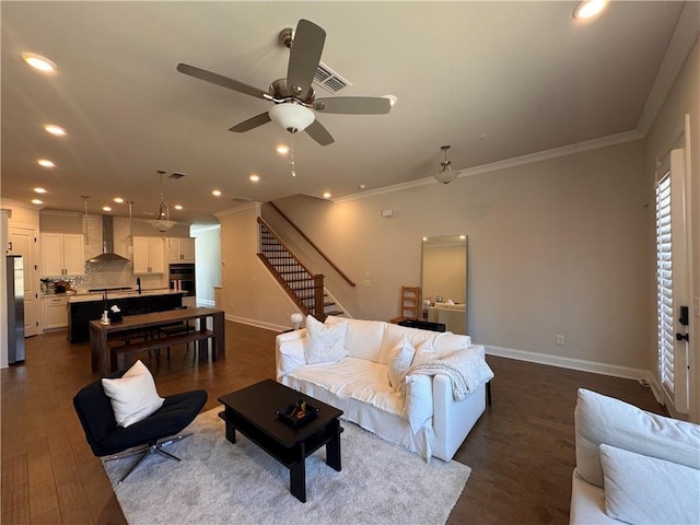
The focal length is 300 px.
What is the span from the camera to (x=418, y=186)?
5520 mm

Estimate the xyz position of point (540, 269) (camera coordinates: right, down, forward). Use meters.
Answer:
(2.78, 0.10, 4.34)

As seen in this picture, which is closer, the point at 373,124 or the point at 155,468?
the point at 155,468

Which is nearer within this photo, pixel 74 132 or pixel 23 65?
pixel 23 65

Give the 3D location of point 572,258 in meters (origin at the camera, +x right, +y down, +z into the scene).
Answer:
(3.07, -0.05, 4.09)

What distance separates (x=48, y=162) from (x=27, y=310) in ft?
14.1

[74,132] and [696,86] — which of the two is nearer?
[696,86]

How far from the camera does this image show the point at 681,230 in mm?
2213

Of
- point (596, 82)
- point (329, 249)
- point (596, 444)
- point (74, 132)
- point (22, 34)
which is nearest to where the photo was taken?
point (596, 444)

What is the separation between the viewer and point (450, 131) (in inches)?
135

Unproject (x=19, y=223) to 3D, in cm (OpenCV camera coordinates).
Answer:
(-710, -83, 638)

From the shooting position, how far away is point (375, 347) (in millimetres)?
3336

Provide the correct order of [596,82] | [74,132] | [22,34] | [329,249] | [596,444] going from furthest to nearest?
[329,249], [74,132], [596,82], [22,34], [596,444]

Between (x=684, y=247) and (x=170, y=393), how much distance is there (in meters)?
5.08

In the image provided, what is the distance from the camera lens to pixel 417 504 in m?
1.84

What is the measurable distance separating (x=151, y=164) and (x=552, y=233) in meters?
5.86

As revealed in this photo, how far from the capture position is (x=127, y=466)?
223cm

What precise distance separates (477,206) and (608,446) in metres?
4.11

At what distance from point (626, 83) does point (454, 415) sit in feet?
10.4

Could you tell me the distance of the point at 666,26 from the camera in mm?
1936

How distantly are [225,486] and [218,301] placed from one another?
24.0 ft

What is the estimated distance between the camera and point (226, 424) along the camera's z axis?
2.54m

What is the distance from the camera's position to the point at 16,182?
4.92m
